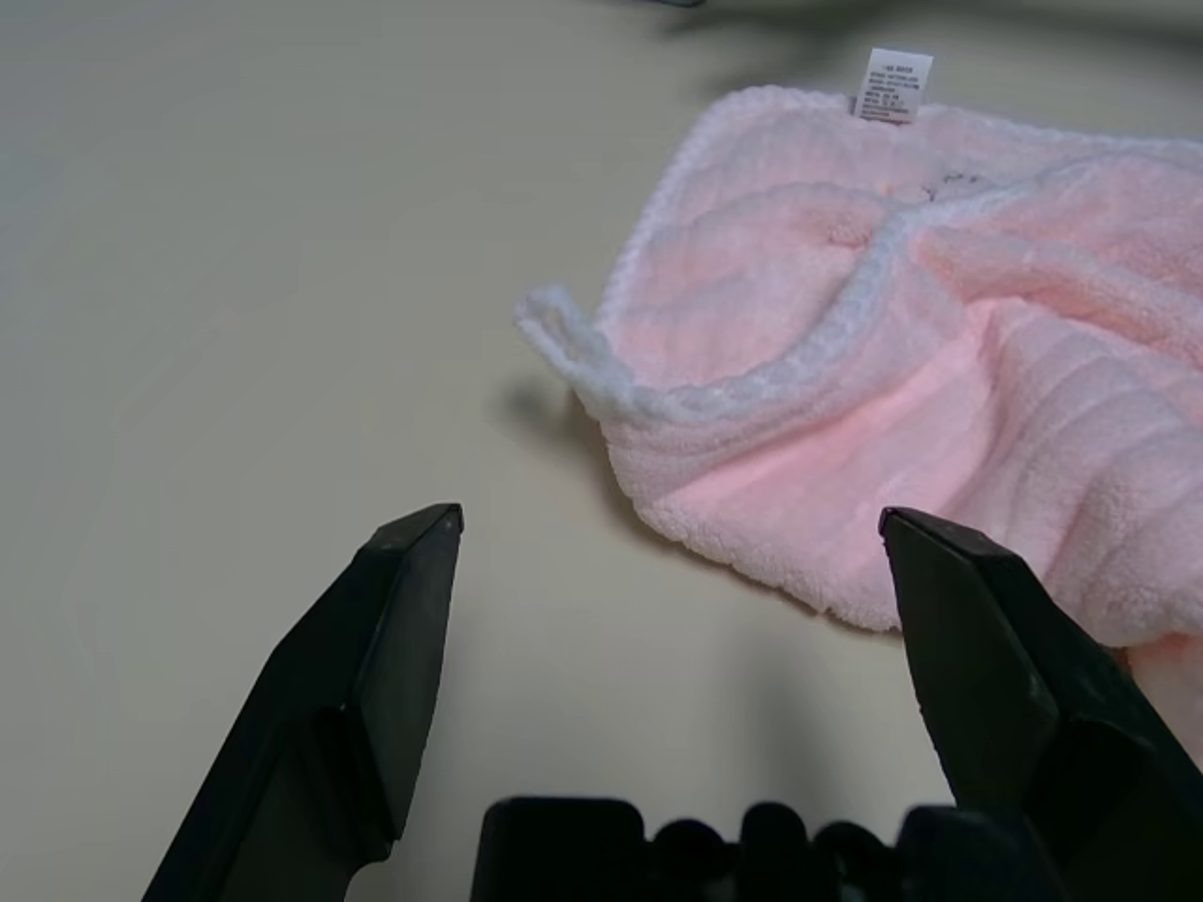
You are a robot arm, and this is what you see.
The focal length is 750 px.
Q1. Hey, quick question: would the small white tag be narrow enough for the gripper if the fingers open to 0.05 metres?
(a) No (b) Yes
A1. b

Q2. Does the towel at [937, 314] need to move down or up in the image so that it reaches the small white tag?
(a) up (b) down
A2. a

